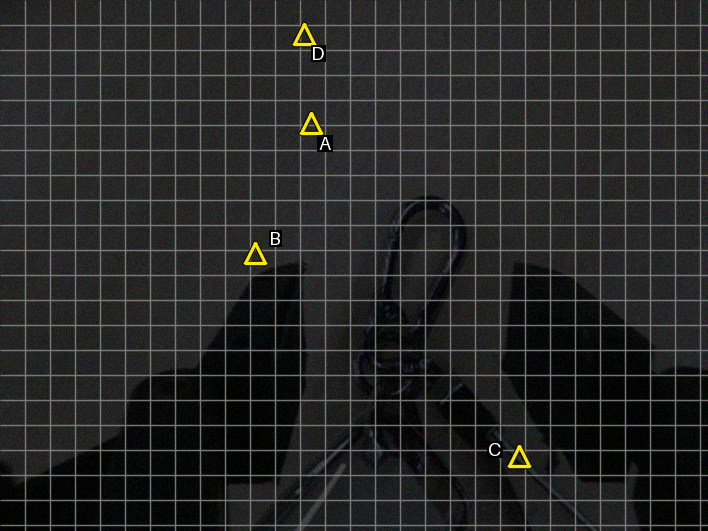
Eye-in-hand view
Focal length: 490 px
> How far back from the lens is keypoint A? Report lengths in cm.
13.8
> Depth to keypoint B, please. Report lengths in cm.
13.6
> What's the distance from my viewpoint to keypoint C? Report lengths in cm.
11.5
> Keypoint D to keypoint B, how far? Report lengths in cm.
6.5
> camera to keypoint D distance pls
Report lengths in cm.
14.1
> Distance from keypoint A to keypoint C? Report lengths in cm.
10.3
